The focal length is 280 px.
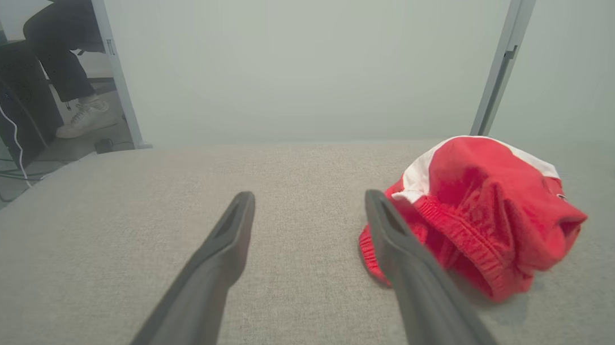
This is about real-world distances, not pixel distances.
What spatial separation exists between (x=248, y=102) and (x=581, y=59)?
0.956 m

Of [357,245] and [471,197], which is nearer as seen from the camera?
[471,197]

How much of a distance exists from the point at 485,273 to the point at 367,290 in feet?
0.280

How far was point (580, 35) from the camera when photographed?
2.311 ft

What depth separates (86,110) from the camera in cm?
128.2

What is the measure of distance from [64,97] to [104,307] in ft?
4.648

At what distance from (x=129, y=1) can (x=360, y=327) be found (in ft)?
2.420

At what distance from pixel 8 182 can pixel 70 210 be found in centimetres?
100.8

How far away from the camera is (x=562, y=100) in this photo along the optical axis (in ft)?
2.646

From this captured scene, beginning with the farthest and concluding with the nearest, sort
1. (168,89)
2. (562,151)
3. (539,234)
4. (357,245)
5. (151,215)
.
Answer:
(168,89) → (562,151) → (151,215) → (357,245) → (539,234)

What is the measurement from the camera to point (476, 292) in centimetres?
22.0

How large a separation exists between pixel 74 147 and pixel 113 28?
83.5 cm

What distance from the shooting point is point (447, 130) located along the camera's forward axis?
80.7 centimetres

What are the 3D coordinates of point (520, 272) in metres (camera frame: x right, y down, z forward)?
(0.149, 0.070, 0.191)

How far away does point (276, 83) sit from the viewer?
2.299 ft

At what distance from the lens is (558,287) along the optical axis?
222mm

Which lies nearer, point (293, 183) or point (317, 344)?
point (317, 344)

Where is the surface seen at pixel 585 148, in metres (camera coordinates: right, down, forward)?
(0.506, -0.042, 0.477)

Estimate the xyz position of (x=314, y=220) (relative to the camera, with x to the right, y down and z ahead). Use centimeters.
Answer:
(0.7, 4.9, 28.9)

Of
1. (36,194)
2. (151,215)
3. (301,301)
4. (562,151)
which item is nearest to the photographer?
(301,301)

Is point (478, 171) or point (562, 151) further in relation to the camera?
point (562, 151)

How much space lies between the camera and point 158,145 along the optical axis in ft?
2.492

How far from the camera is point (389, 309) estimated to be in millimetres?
211
